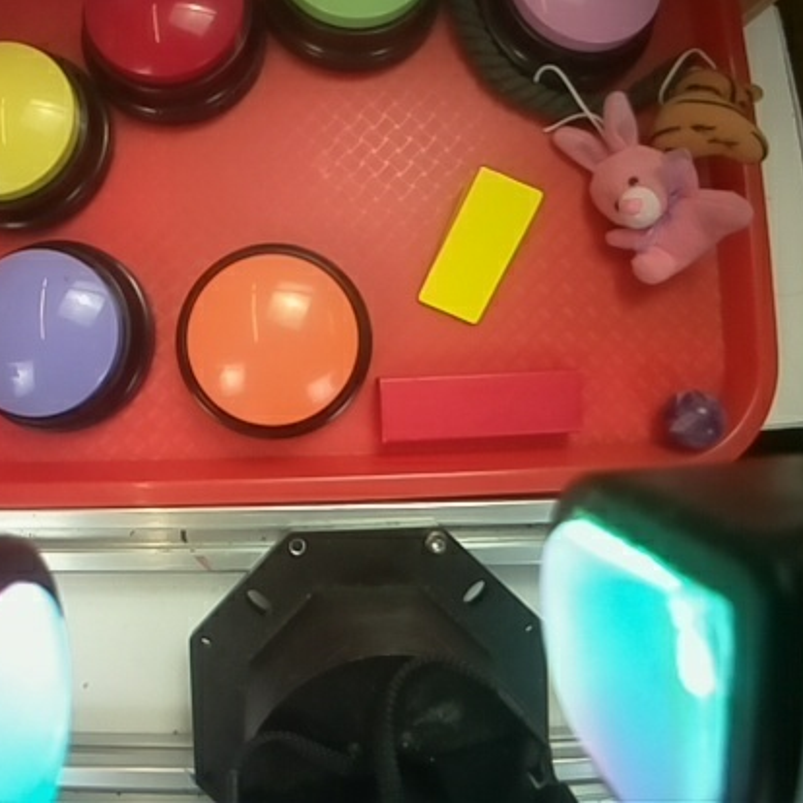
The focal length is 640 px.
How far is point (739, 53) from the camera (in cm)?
28.8
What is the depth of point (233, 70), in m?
0.288
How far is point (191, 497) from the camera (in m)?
0.281
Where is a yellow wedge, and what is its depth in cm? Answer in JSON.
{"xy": [480, 245], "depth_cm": 28.4}
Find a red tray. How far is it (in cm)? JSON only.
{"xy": [346, 454], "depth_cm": 29.1}
